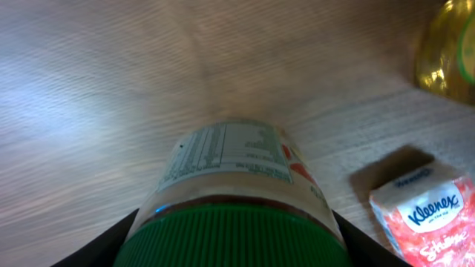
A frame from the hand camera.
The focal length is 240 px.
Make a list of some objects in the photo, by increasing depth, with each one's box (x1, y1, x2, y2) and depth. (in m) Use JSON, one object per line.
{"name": "yellow glass bottle", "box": [416, 0, 475, 105], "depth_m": 0.128}
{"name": "Kleenex tissue pack", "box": [370, 161, 475, 266], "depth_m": 0.146}

